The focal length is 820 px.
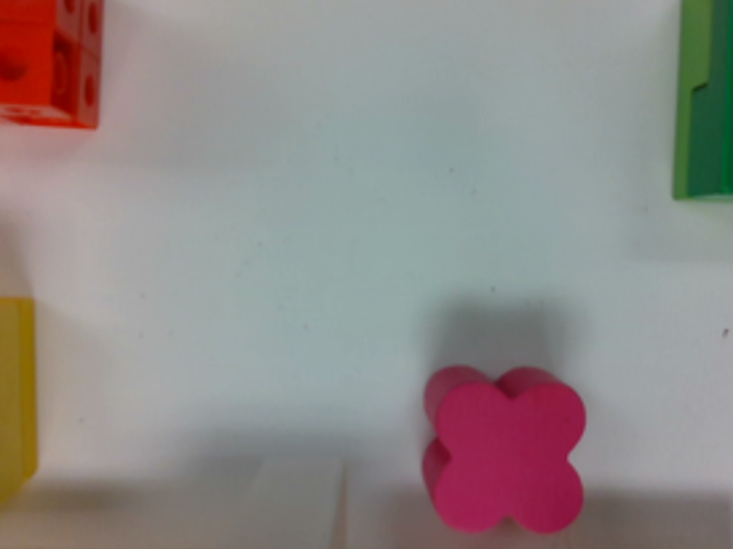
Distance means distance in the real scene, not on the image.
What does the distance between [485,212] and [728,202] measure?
7.0 centimetres

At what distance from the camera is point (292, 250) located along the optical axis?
0.23m

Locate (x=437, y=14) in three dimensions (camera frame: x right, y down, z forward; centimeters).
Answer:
(2.0, -7.4, 23.3)

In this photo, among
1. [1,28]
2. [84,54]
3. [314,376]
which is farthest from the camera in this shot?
[314,376]

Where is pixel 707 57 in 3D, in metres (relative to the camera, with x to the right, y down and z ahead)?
(0.092, -0.058, 0.220)

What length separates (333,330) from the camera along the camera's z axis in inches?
9.30

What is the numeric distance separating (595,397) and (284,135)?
0.387 feet

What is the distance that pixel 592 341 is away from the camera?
0.786 feet

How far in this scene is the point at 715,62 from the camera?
216mm

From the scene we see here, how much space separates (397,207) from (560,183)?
0.05 m

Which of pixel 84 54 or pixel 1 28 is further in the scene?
pixel 84 54

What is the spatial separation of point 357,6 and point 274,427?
0.400ft

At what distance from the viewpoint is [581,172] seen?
0.777 feet

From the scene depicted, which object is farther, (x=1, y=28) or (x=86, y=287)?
(x=86, y=287)

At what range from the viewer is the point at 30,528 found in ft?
0.77

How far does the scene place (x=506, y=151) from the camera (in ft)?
0.77

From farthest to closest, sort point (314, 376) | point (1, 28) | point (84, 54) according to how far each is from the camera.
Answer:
point (314, 376) → point (84, 54) → point (1, 28)

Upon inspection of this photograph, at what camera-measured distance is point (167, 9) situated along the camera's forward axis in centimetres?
23.0

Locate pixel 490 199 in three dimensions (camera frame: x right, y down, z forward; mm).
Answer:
(36, -22, 236)

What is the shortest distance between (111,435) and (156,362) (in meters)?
0.02

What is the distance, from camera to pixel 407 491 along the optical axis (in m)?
0.24

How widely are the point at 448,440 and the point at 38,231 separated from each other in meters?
0.13
